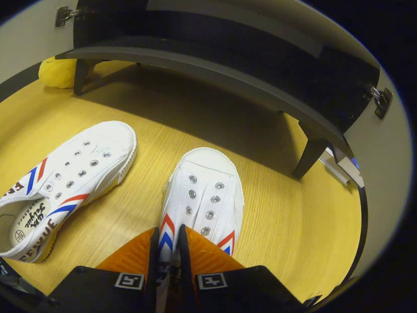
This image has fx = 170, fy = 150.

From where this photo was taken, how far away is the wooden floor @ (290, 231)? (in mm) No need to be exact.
189 millimetres.
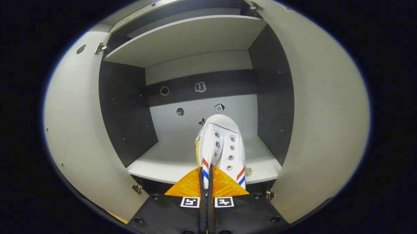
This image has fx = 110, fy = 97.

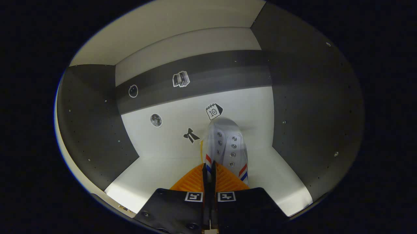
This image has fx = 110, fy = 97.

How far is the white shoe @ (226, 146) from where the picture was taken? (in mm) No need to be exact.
165 millimetres.
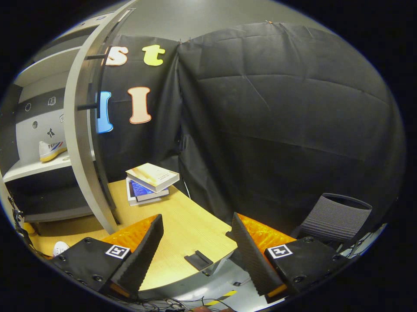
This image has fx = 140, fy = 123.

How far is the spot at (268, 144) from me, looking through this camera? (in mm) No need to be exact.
625 millimetres.
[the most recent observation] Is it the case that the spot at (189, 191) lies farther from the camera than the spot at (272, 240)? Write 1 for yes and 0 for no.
1
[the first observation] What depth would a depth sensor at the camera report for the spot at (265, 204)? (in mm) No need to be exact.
203 millimetres.
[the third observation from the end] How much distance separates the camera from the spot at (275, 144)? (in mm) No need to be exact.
270 millimetres.
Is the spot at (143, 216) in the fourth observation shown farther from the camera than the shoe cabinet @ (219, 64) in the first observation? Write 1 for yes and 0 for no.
1
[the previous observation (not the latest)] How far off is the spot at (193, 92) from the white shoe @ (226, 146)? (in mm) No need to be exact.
162 millimetres.
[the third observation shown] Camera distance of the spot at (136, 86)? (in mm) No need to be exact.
246 millimetres.
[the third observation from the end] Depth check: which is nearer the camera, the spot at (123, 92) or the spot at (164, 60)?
The spot at (123, 92).
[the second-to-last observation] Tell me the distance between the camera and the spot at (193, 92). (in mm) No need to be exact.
244 millimetres.
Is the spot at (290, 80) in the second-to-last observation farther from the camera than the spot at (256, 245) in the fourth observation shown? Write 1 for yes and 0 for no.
1
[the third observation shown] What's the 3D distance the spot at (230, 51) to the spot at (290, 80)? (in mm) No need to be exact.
166 millimetres.
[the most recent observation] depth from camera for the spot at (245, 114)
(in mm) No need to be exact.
653 millimetres.
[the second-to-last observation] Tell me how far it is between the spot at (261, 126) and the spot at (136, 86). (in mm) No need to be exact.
394 millimetres.
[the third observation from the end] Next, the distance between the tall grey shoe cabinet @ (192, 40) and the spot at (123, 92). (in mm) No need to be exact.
327 millimetres.
